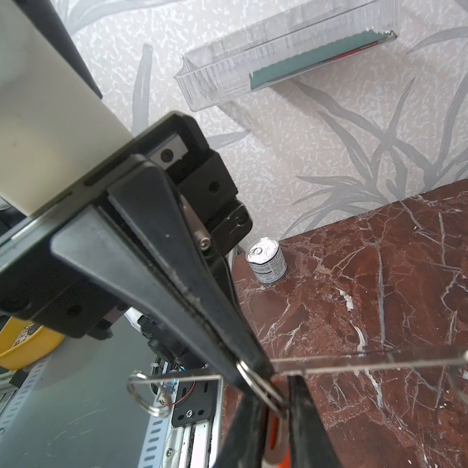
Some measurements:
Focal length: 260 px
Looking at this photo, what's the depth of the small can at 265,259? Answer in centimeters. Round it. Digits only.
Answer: 54
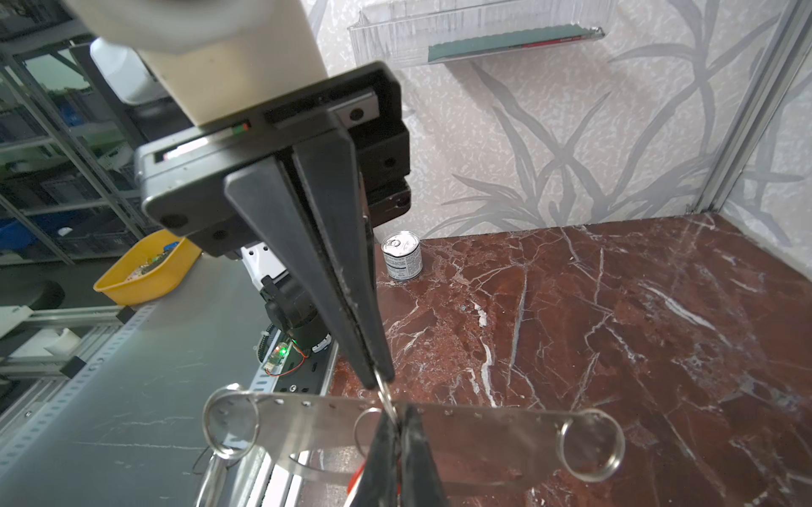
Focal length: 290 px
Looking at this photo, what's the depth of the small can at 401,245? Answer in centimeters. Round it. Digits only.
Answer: 55
